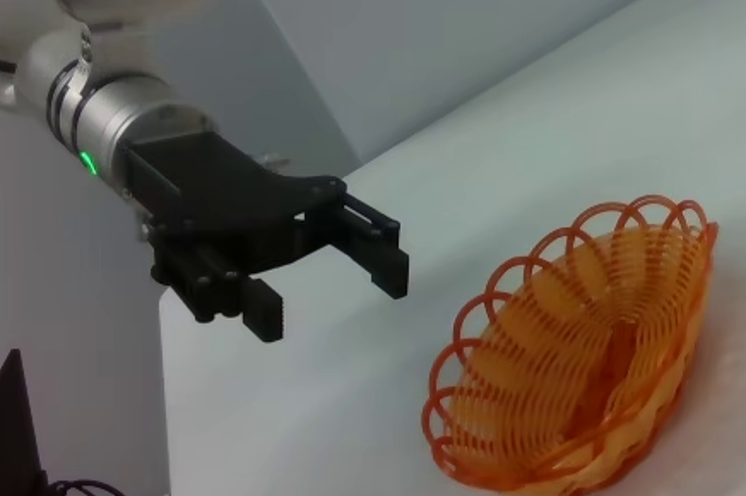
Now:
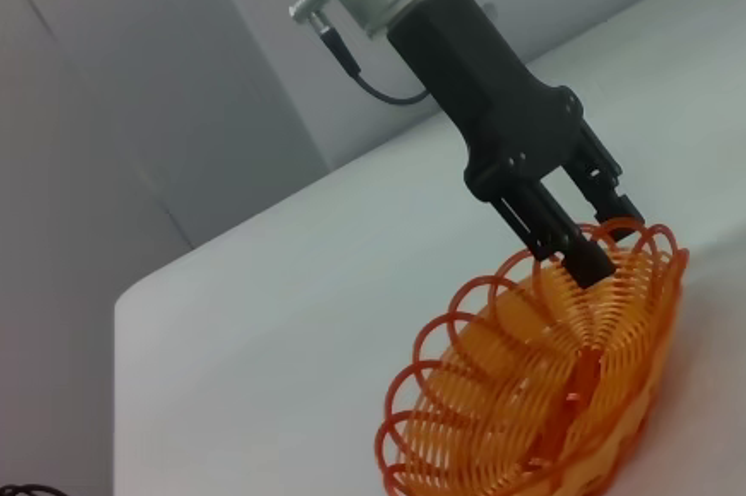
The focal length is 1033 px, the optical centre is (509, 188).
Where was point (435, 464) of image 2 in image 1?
[480, 436]
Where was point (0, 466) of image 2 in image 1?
[50, 461]
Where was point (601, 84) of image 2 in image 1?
[624, 69]
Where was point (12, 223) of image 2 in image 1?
[53, 226]
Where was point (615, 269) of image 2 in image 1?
[646, 245]
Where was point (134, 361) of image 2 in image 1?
[181, 354]
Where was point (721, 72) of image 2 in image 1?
[742, 53]
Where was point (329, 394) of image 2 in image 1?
[372, 378]
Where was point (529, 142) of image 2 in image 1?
moved
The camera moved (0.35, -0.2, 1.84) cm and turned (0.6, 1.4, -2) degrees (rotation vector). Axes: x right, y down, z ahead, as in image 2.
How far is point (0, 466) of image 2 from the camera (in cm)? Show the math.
Match in image 1: (50, 461)
Lens distortion: small
Corrected for the turn = (50, 461) rotated by (-0.6, -1.4, 2) degrees = (8, 459)
Disparity in x = 8 − 0 = 8 px, too small to triangulate
Depth ≈ 142.7 cm
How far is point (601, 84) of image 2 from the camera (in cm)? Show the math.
Match in image 1: (624, 69)
Lens distortion: small
Corrected for the turn = (624, 69) rotated by (-0.6, -1.4, 2) degrees = (602, 84)
Disparity in x = 602 − 601 = 1 px, too small to triangulate
Depth ≈ 86.0 cm
